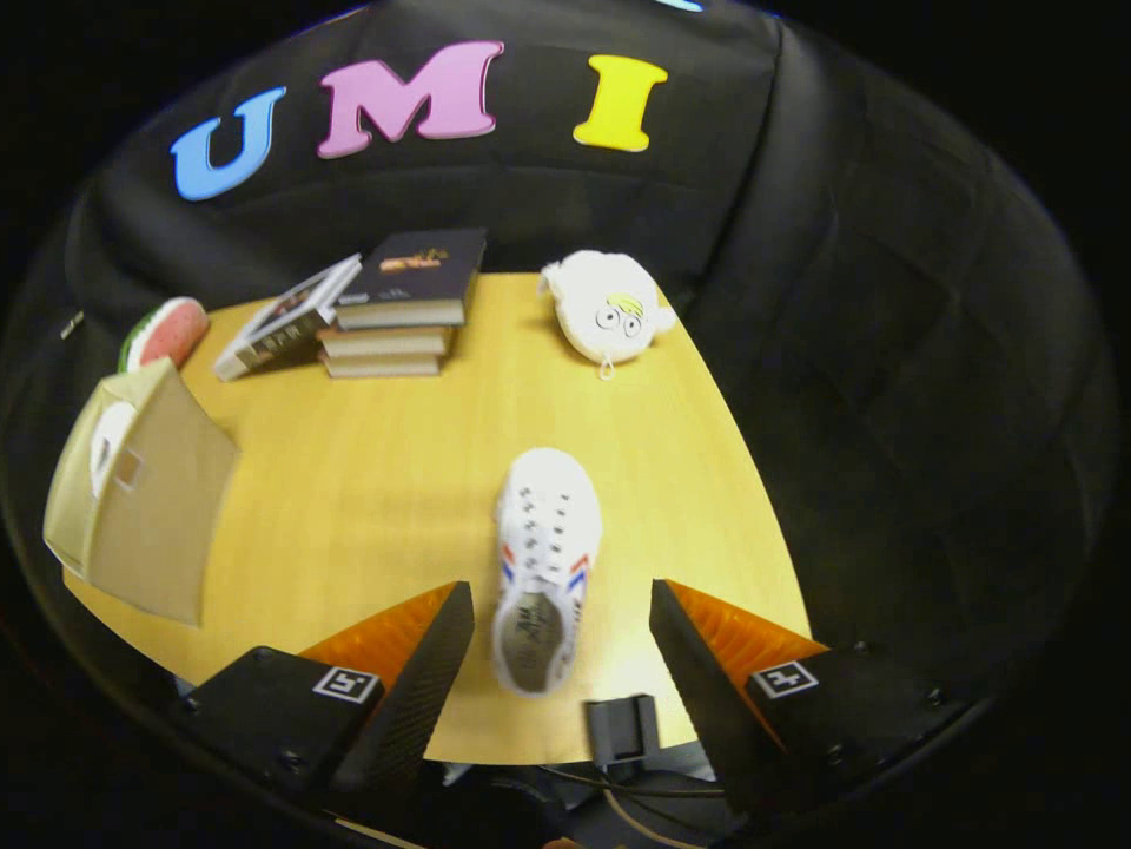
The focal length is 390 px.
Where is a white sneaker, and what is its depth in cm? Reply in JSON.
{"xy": [543, 554], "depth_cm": 26.7}
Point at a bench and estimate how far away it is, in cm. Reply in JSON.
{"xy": [366, 495], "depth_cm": 35.8}
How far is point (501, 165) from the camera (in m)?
0.557
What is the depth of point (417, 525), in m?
0.343
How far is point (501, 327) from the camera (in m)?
0.546
